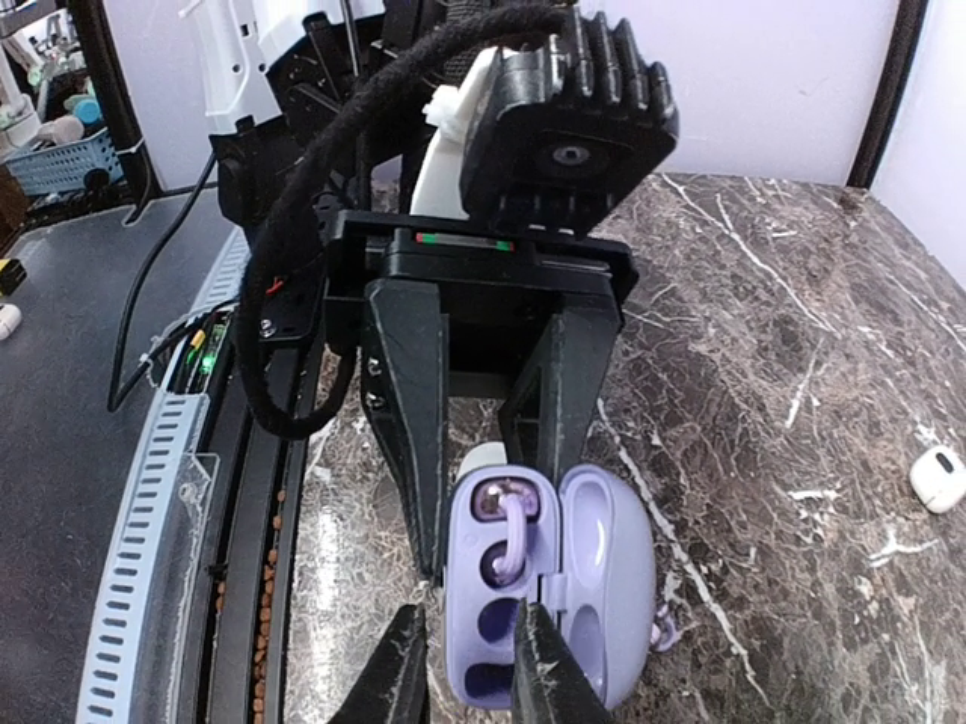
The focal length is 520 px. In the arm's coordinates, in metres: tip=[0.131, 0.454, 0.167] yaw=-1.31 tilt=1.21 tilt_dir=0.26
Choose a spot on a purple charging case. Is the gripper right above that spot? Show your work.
Purple charging case: pixel (589, 572)
Spot straight below the gripper: (471, 646)
Offset right in the picture ≈ 0.026 m
Offset up in the picture ≈ 0.014 m
Picture right, in the arm's axes = (cos(yaw), sin(yaw)) = (cos(-1.31), sin(-1.31)) = (0.258, -0.966)
Picture up, in the arm's axes = (-sin(yaw), cos(yaw)) = (0.966, 0.258)
Move = offset right × picture right + offset up × picture up = 0.026 × (0.258, -0.966) + 0.014 × (0.966, 0.258) = (0.020, -0.022) m
Goal = tip + move = (0.131, 0.454) + (0.020, -0.022) = (0.151, 0.432) m
Distance to move = √(0.020² + (-0.022)²) = 0.030 m
Lined up (within 0.02 m)? 0.030 ≥ 0.02, so no
